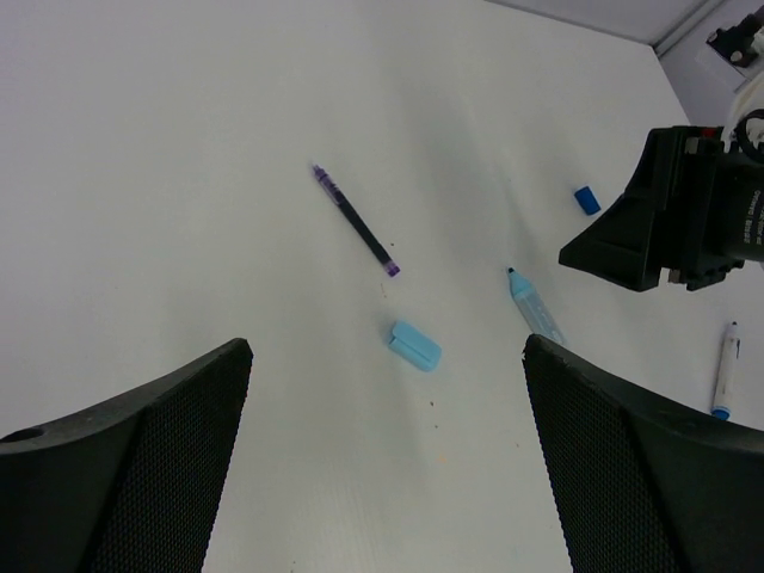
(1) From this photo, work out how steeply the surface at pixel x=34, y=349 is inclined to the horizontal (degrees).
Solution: 0°
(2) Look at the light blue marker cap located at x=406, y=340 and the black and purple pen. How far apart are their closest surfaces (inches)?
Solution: 1.8in
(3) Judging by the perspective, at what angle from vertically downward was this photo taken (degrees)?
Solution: 32°
